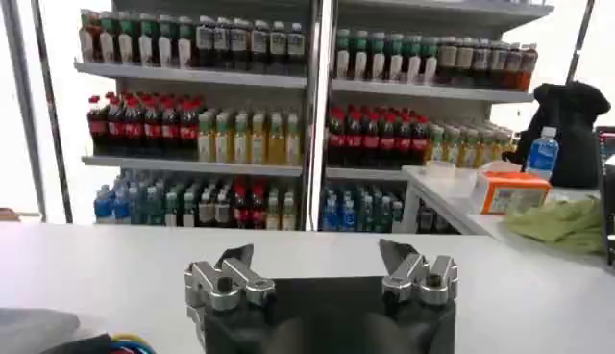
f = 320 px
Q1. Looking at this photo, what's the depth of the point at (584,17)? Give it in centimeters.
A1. 117.7 cm

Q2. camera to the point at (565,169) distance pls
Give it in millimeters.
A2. 1075 mm

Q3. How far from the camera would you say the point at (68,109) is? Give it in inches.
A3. 72.1 in

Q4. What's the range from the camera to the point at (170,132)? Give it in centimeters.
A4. 127.4 cm

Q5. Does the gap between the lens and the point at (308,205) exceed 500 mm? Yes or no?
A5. yes

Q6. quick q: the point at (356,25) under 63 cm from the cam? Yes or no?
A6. no

